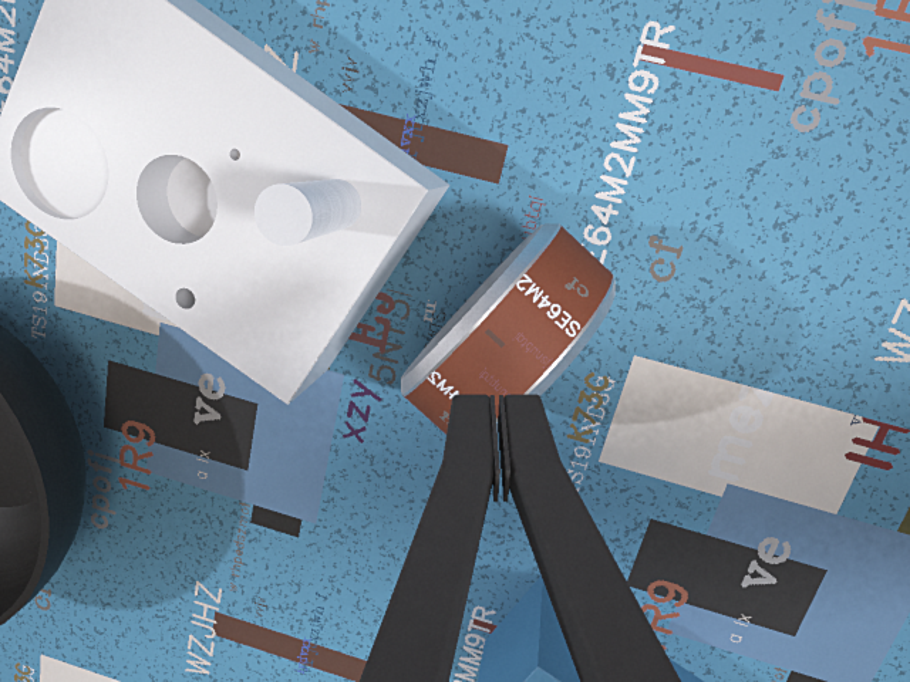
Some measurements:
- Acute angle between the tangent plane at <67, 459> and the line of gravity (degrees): 13
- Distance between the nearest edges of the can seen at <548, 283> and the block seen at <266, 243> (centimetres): 3.1
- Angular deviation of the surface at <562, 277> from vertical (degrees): 38
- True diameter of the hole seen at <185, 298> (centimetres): 0.9
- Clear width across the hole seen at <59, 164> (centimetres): 4.2
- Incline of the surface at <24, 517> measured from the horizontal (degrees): 33
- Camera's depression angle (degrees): 72
